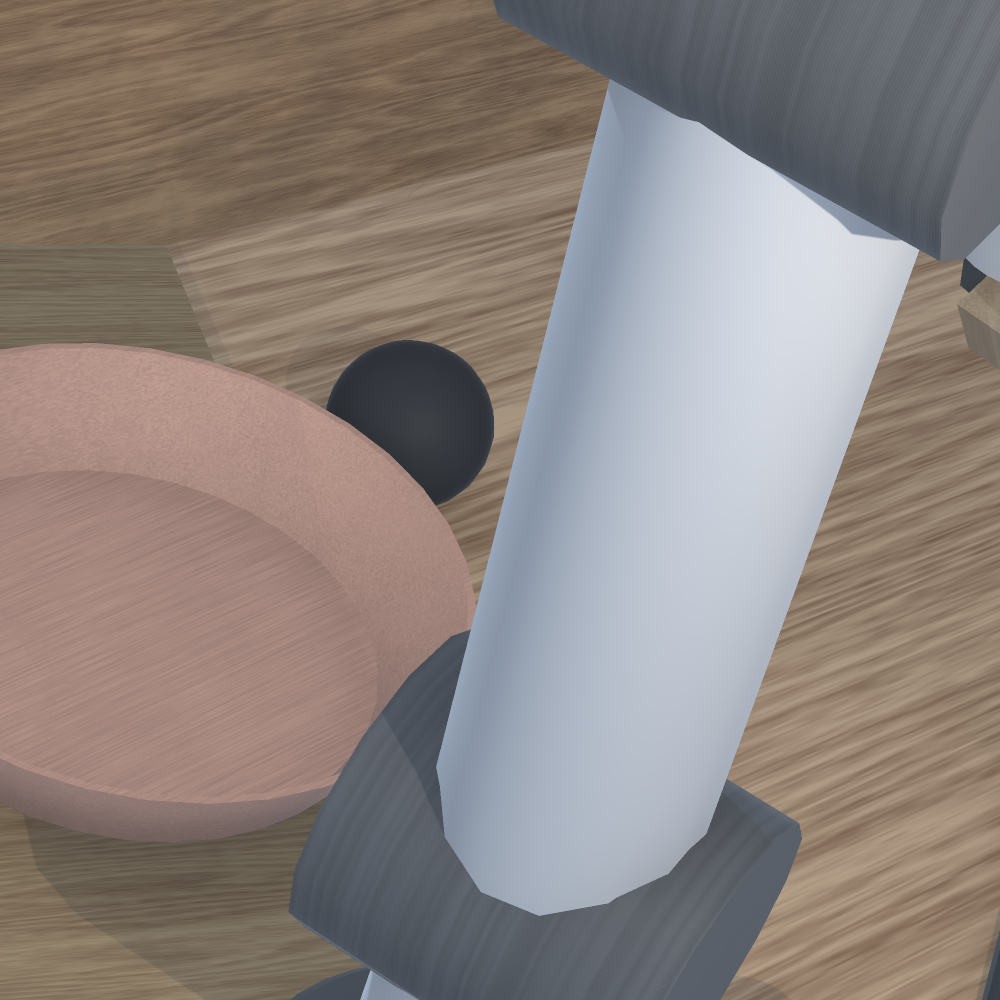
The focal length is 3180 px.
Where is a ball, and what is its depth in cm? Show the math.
Pixel: (420, 412)
Opposite edges: (361, 355), (484, 463)
Span in the image = sqrt((484 - 361)^2 + (463 - 355)^2) = 164 px
Physical span: about 6.4 cm
Depth = focal length * physical span / span in the image = 3180 * 6.4 / 164 = 124.1 cm
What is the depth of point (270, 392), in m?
1.221
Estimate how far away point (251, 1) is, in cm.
181.7
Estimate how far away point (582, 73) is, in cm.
206.7
